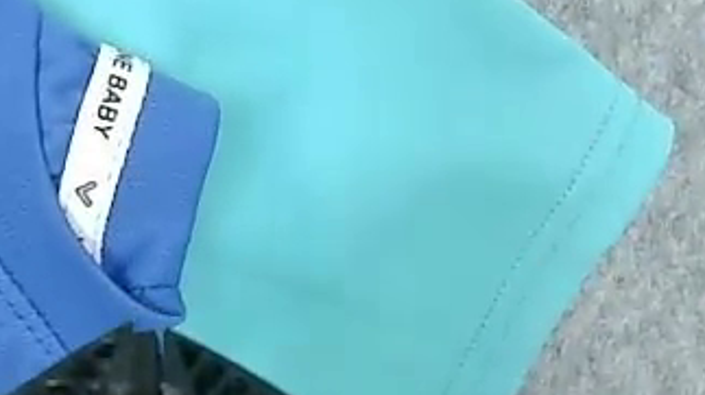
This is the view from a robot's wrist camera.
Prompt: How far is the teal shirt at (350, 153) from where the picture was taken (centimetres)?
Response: Estimated at 23.7 centimetres.

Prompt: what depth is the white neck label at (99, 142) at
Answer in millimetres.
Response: Estimated at 187 millimetres.

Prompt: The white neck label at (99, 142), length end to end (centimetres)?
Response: I'd put the white neck label at (99, 142) at 3.7 centimetres.

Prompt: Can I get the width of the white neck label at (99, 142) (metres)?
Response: I'd estimate 0.011 metres.

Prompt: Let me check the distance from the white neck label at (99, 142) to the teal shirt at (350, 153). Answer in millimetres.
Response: Estimated: 73 millimetres.

